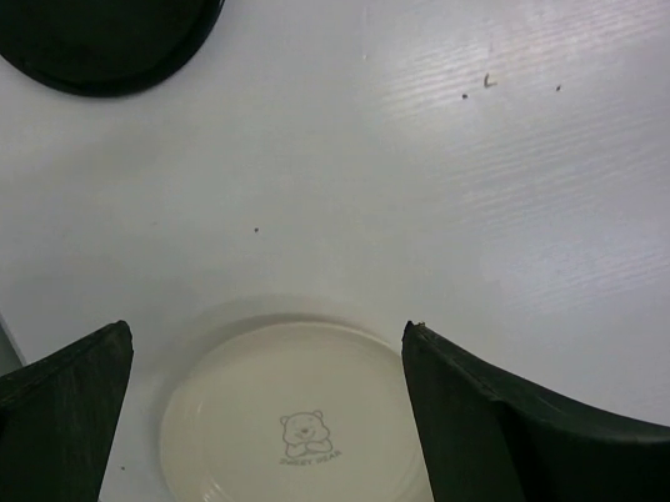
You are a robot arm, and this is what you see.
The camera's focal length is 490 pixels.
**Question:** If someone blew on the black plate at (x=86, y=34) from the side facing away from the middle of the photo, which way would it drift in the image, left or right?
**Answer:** Right.

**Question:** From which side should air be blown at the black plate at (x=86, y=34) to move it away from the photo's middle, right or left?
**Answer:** Right.

